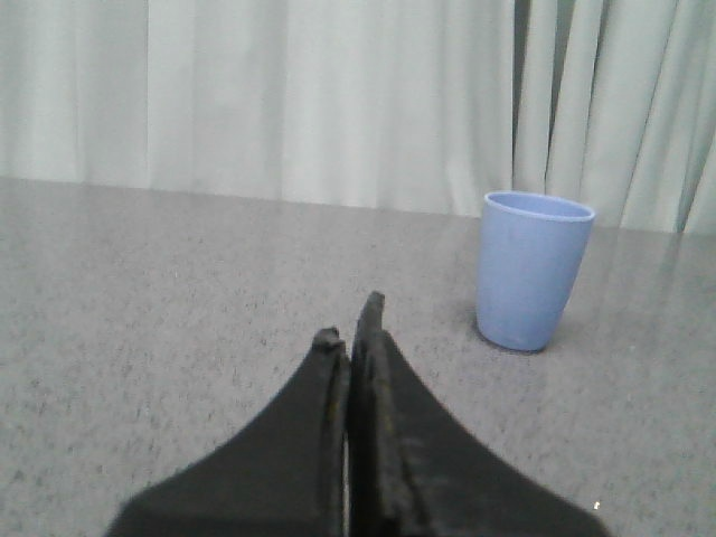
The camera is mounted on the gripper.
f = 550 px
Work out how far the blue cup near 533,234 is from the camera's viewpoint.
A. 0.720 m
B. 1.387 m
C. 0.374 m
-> C
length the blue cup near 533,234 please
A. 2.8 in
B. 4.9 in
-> B
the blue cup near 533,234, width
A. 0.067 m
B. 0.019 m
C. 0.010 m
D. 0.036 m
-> A
